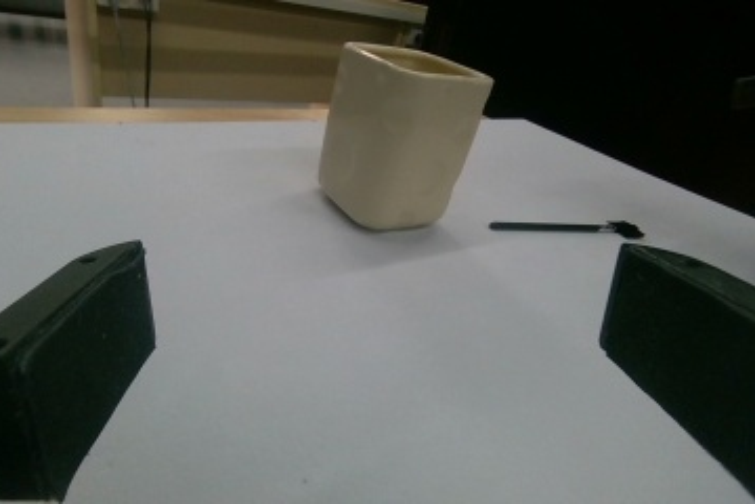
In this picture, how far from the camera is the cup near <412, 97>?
From the viewpoint of this photo, the cup near <412, 97> is 26.2cm away.

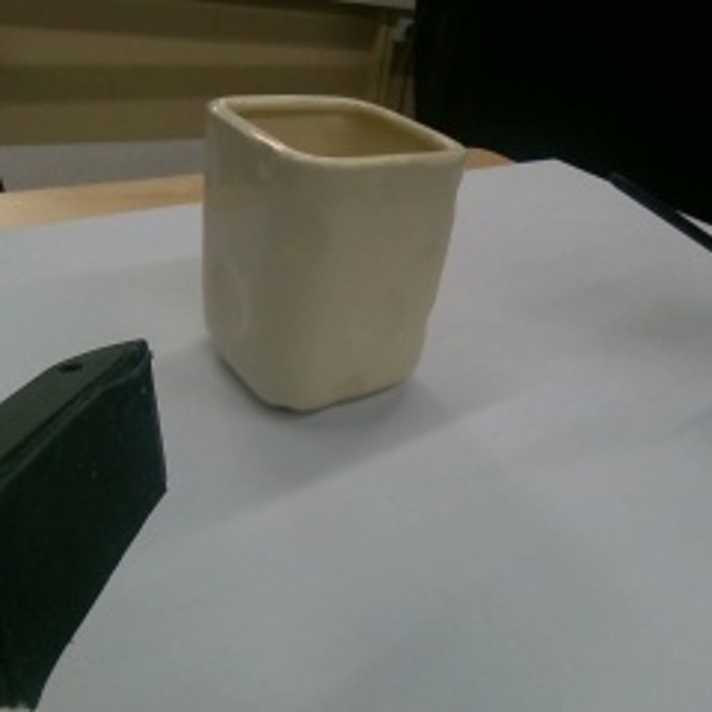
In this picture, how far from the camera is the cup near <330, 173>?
From the viewpoint of this photo, the cup near <330, 173> is 20.8cm away.

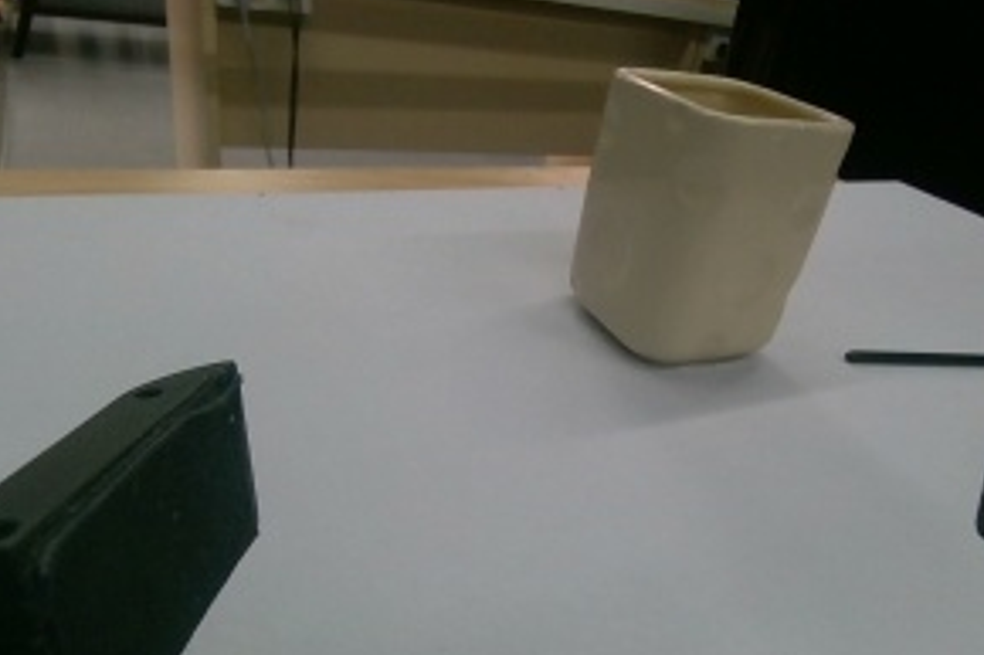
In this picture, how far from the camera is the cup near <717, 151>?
From the viewpoint of this photo, the cup near <717, 151> is 26.8cm away.

